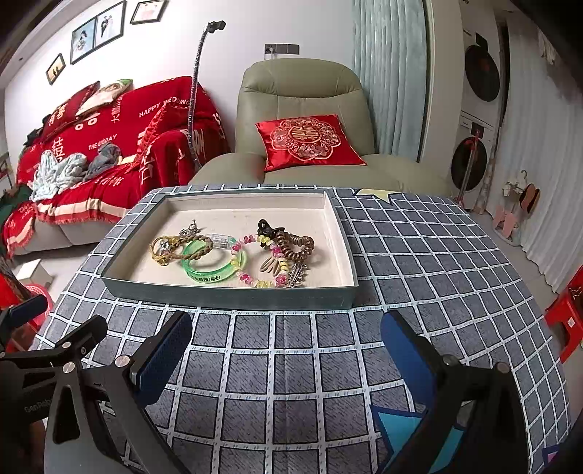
Distance of the checked tablecloth near column 419, row 255 from the lens?
=> 28.4 cm.
How far is the checked tablecloth near column 419, row 255 from the jewelry near column 233, row 252?
=> 25.6 cm.
Less than 9.2 cm from the camera: is that where the shallow tray near column 226, row 292 is? True or false?
=> False.
How much farther from the viewer is pixel column 375, row 171 than the jewelry near column 233, row 252?
=> 52.5 cm.
Tell me how far into the scene pixel column 151, row 224 sits, measured from the camera.
=> 31.7 cm.
Measure how far pixel column 375, row 171 and pixel column 433, row 149 are from each other.
=> 57.5 cm.
Measure the shallow tray near column 226, row 292 to pixel column 376, row 403, straight line.
=> 16.5 cm.
